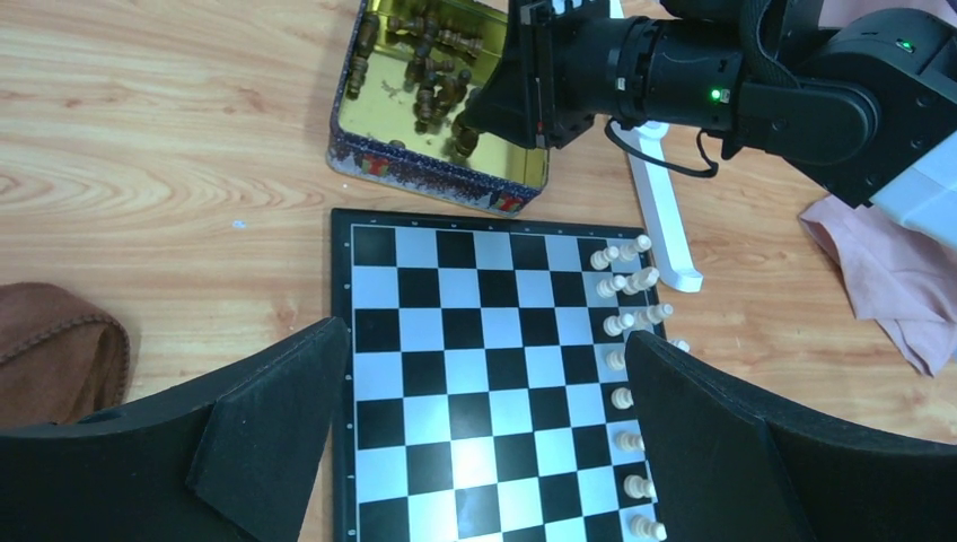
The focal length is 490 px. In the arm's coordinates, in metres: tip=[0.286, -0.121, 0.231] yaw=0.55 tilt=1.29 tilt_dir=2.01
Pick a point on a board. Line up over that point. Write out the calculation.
Board: at (480, 457)
Where the gripper would land: (381, 410)
Gap right in the picture ≈ 0.071 m
Gap up in the picture ≈ -0.028 m
Picture right, in the arm's axes = (cos(yaw), sin(yaw)) = (cos(0.55), sin(0.55)) = (0.853, 0.523)
Picture up, in the arm's axes = (-sin(yaw), cos(yaw)) = (-0.523, 0.853)
Move = gap right * picture right + gap up * picture up = 0.071 * (0.853, 0.523) + (-0.028) * (-0.523, 0.853) = (0.075, 0.013) m
New position = tip + move = (0.286, -0.121) + (0.075, 0.013) = (0.361, -0.108) m
Distance to move = sqrt(0.075^2 + 0.013^2) = 0.076 m
Lined up before moving (within 0.02 m)? 0.076 >= 0.02, so no
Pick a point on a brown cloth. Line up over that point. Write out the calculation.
Brown cloth: at (64, 341)
Where the gripper would land: (381, 410)
Gap right in the picture ≈ -0.176 m
Gap up in the picture ≈ 0.022 m
Picture right, in the arm's axes = (cos(yaw), sin(yaw)) = (cos(0.55), sin(0.55)) = (0.853, 0.523)
Picture up, in the arm's axes = (-sin(yaw), cos(yaw)) = (-0.523, 0.853)
Move = gap right * picture right + gap up * picture up = -0.176 * (0.853, 0.523) + 0.022 * (-0.523, 0.853) = (-0.162, -0.073) m
New position = tip + move = (0.286, -0.121) + (-0.162, -0.073) = (0.124, -0.194) m
Distance to move = sqrt((-0.162)^2 + (-0.073)^2) = 0.178 m
Lined up before moving (within 0.02 m)? 0.178 >= 0.02, so no
